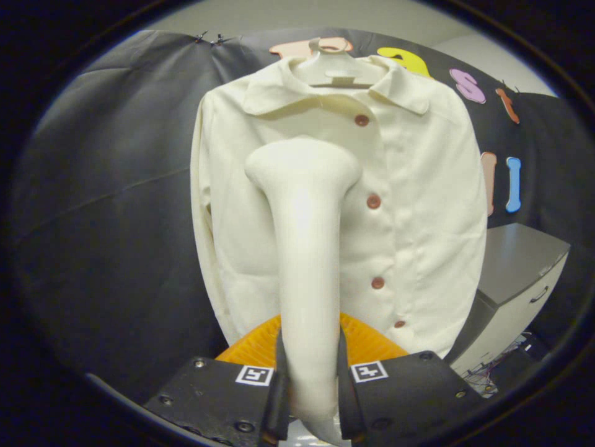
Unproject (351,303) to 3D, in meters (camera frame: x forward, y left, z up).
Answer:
(0.206, -0.060, -0.103)

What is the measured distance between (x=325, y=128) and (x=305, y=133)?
2.1 centimetres

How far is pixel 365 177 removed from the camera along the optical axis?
0.191 metres

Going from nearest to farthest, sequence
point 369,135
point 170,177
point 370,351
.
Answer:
point 370,351 < point 369,135 < point 170,177

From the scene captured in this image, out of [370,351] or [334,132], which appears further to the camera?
[334,132]

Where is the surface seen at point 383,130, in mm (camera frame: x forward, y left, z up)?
(176, -86, 111)

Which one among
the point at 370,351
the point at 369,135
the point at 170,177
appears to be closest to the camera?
the point at 370,351

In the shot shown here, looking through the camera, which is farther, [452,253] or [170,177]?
[170,177]

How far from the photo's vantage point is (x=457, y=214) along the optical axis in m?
0.187

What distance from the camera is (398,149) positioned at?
18.0 centimetres

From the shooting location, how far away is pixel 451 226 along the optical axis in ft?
0.623

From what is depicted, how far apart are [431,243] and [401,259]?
0.043m

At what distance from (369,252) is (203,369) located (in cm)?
18.9

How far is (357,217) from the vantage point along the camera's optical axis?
0.197m

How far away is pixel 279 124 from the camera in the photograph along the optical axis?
18.8 centimetres

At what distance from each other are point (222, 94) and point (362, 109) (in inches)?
6.51

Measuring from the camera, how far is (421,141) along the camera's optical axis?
0.581 ft

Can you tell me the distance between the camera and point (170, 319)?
0.936ft

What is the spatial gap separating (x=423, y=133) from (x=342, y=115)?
0.095 meters

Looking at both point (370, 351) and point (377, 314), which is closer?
point (370, 351)

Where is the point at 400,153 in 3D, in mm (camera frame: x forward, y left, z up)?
(181, -106, 85)

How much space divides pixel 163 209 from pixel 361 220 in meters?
0.338

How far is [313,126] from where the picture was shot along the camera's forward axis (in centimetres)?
18.7
